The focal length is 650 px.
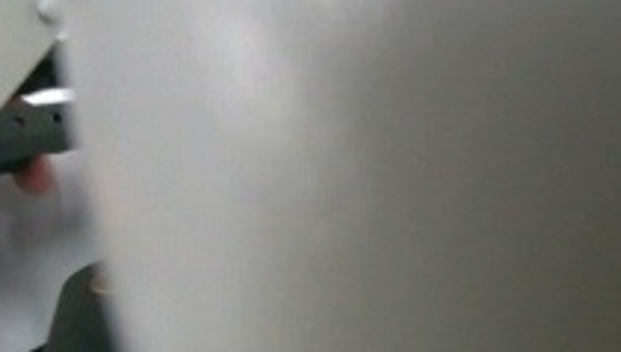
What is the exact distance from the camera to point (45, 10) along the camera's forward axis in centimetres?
15.0

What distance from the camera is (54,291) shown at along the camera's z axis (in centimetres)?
24.6

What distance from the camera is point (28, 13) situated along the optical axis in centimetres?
14.8

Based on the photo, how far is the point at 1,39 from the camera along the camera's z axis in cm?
15.0

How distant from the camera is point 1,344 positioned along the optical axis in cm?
23.9
